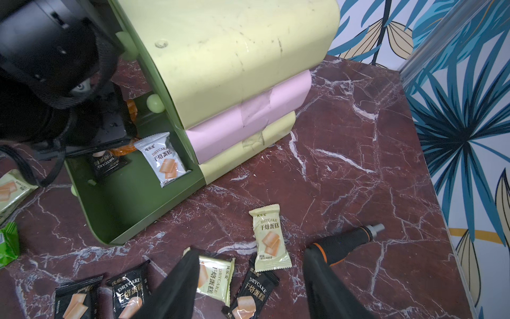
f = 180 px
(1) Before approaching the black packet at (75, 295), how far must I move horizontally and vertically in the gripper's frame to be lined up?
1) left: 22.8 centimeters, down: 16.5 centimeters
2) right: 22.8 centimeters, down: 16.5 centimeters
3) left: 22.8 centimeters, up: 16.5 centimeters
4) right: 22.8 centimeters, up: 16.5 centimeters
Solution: 1) left: 22.8 centimeters, down: 16.5 centimeters
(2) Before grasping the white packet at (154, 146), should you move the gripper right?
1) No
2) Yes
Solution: 1) No
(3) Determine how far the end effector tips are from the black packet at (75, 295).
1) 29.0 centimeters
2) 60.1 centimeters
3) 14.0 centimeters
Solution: 1) 29.0 centimeters
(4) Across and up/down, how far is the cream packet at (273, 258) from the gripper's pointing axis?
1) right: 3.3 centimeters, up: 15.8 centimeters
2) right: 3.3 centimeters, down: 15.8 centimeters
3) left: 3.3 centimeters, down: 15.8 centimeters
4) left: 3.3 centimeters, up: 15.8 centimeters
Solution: 2) right: 3.3 centimeters, down: 15.8 centimeters
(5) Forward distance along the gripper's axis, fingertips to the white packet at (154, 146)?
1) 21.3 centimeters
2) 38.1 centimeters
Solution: 1) 21.3 centimeters
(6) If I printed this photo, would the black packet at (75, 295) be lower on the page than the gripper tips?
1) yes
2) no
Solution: 1) yes
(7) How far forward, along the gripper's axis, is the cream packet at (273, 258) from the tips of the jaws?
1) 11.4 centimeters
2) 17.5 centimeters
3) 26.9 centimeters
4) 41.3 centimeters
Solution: 1) 11.4 centimeters
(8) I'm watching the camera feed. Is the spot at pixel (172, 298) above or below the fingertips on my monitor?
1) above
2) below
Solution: 2) below
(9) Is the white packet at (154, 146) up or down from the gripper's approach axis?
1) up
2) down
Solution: 2) down
